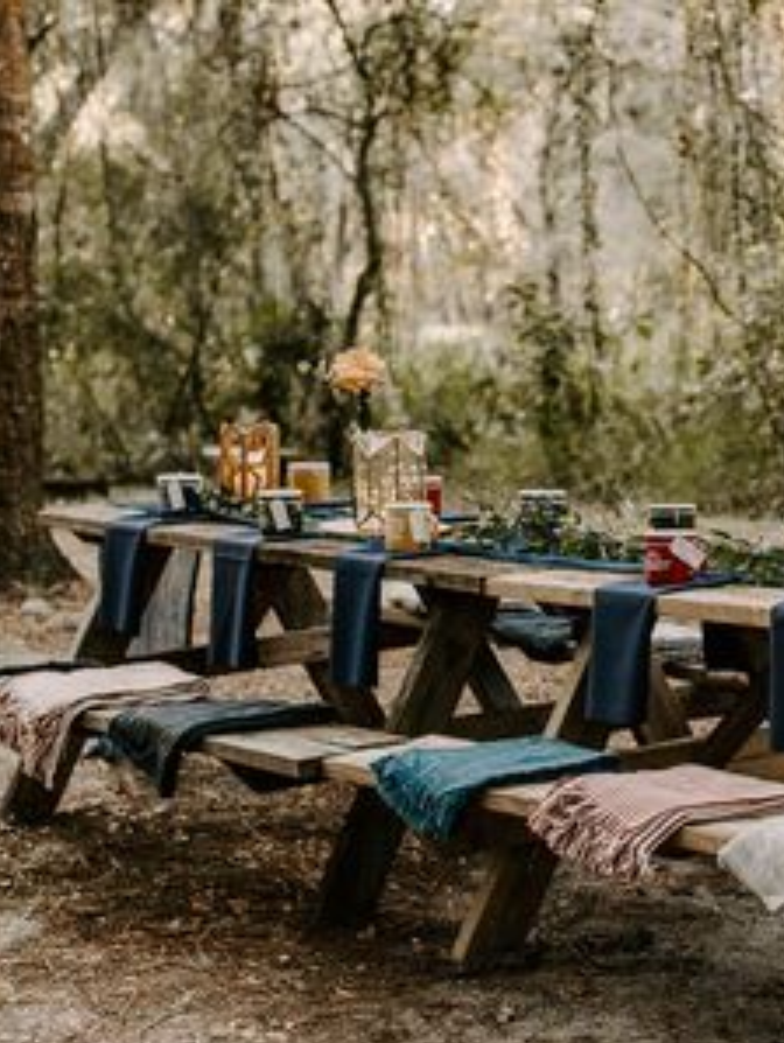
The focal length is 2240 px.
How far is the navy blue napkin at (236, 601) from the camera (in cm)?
504.3
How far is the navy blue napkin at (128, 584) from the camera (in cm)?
551.2
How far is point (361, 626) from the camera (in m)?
4.625
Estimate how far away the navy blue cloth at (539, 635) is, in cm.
550.4
